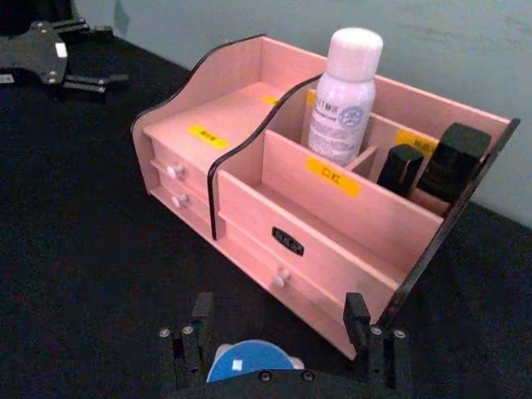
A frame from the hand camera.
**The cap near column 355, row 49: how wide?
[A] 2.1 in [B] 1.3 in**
[B]

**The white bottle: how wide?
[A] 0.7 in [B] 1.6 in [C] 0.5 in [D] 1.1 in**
[B]

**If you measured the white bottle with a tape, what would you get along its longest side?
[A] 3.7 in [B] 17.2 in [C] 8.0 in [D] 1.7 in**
[A]

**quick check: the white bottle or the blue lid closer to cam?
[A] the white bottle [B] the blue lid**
[B]

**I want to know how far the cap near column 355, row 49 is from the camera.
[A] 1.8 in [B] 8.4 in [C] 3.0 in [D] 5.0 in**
[B]

